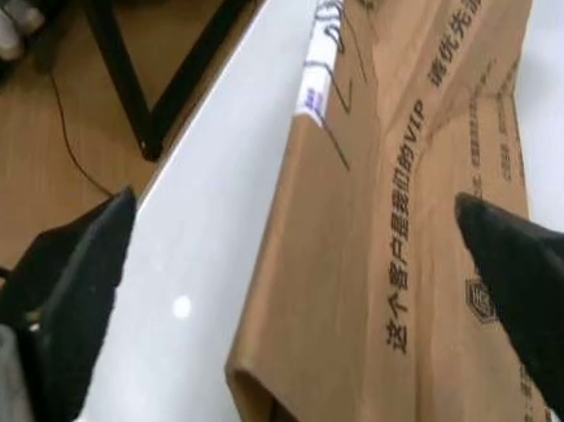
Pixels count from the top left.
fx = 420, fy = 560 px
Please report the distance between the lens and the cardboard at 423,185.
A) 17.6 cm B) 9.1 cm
A)
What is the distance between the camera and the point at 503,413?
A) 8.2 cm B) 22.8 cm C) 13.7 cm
C)
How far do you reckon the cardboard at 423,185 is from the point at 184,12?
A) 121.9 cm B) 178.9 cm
B)
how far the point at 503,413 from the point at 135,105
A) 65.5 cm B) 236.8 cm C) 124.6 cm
C)
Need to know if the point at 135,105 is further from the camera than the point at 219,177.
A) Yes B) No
A)
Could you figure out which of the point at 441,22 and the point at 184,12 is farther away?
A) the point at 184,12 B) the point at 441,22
A)
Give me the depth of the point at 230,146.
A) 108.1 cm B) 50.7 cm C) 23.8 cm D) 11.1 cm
C)
